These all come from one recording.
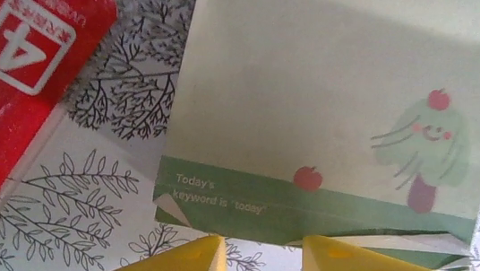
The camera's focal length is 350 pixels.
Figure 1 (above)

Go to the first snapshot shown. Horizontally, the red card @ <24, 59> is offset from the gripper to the left.
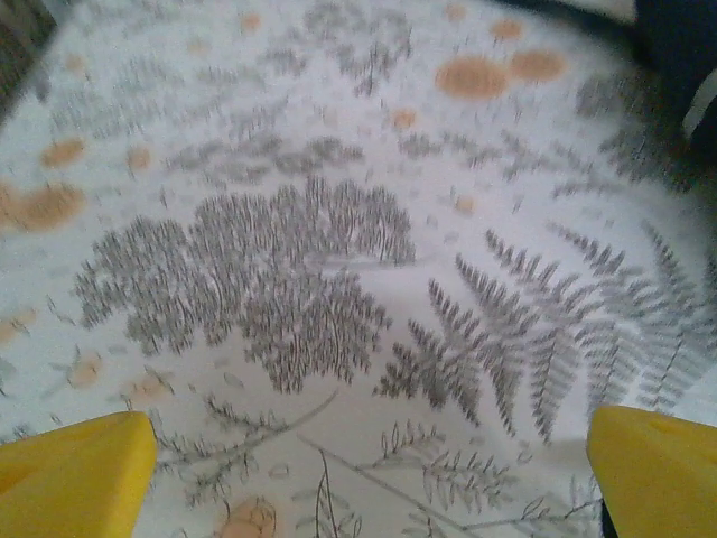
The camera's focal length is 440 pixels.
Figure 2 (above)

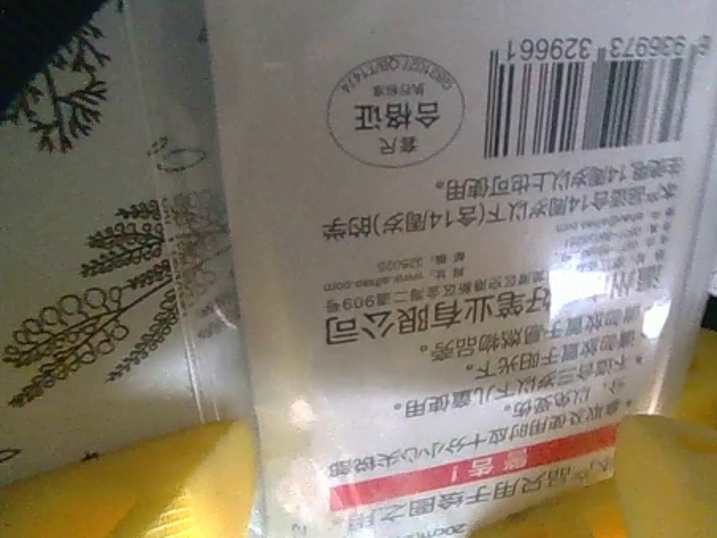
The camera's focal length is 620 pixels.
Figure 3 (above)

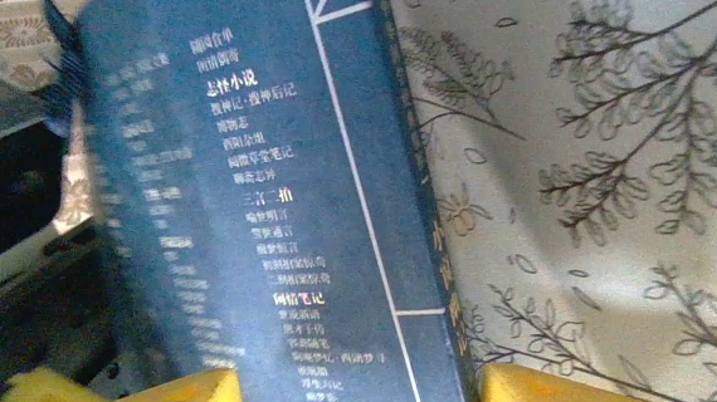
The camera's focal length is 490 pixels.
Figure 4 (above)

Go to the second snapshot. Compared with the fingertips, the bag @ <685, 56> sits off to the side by 14 cm to the right.
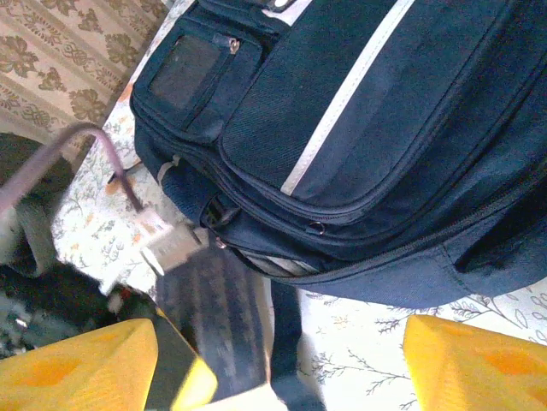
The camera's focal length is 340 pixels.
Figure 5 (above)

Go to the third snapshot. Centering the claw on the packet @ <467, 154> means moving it 0 cm to the right and 4 cm up.
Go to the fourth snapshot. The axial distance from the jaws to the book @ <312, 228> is 1 cm.
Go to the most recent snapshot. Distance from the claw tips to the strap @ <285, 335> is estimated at 20 cm.
